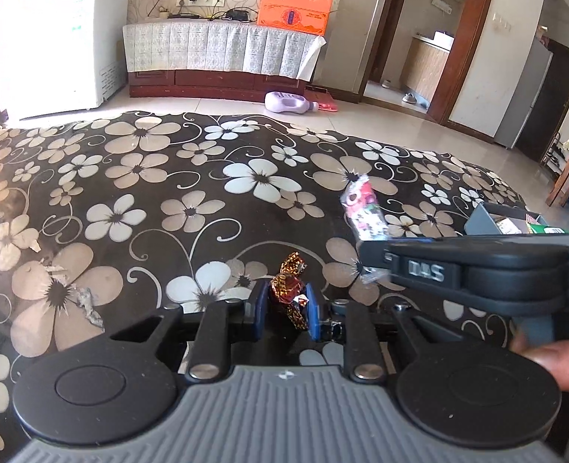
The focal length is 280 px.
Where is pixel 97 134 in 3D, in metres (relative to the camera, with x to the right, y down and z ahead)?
(-0.245, -0.124, 0.288)

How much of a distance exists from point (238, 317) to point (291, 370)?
0.142 feet

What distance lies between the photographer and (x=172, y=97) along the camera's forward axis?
4.850 ft

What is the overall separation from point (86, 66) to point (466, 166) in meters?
1.741

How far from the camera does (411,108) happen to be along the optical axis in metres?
2.355

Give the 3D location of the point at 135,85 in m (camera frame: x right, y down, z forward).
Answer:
(-0.938, -0.905, 1.384)

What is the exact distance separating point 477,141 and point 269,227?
3.005m

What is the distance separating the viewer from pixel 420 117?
2.243 m

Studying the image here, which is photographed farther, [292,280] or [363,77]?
[363,77]

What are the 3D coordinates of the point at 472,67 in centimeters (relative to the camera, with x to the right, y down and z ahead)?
(172.2, -148.8, 178.5)

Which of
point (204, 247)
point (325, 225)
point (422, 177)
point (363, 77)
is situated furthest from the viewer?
point (363, 77)

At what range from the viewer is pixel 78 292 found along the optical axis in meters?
0.150

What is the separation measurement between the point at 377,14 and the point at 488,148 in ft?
5.887

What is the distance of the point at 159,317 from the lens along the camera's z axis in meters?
0.085

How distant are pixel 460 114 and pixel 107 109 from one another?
2.940 m

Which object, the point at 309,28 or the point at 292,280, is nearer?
the point at 292,280

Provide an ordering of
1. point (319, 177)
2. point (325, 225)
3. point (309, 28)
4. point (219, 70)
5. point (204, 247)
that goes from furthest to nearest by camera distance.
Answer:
1. point (219, 70)
2. point (309, 28)
3. point (319, 177)
4. point (325, 225)
5. point (204, 247)

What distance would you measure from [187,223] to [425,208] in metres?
0.256

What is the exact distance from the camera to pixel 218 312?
9.1 centimetres

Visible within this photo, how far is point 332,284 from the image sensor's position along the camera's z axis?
195mm

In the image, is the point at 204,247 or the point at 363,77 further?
the point at 363,77

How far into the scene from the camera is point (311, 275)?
0.195 meters

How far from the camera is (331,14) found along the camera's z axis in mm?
1495
